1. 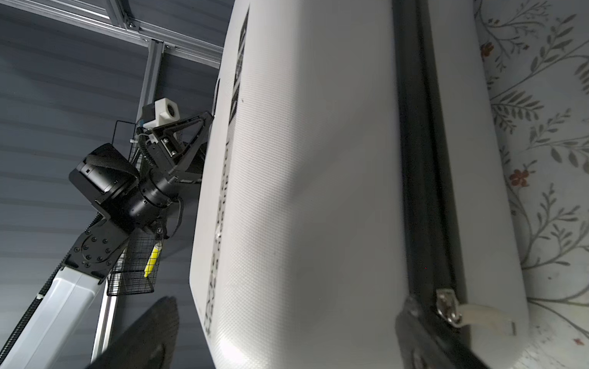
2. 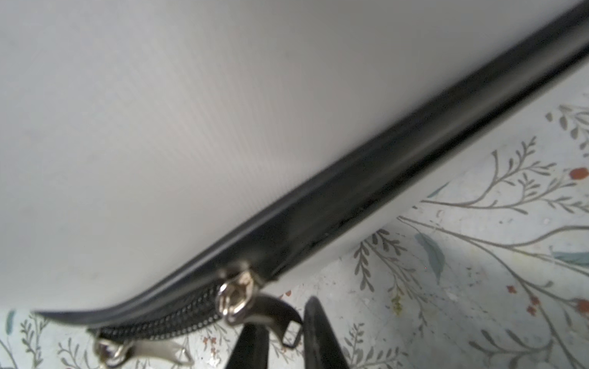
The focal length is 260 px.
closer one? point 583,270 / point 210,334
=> point 583,270
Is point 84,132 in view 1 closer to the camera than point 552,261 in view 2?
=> no
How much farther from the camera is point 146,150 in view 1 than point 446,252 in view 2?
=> 20.5 centimeters
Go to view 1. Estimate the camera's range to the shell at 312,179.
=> 11.8 centimeters
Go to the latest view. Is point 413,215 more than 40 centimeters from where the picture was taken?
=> no
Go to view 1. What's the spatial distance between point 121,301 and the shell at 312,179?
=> 79.2 centimeters
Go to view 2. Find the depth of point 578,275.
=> 13.9 centimeters
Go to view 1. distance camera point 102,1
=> 54.8 centimeters
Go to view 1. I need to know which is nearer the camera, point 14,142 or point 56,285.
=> point 56,285
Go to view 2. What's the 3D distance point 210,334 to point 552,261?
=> 20.4 centimeters
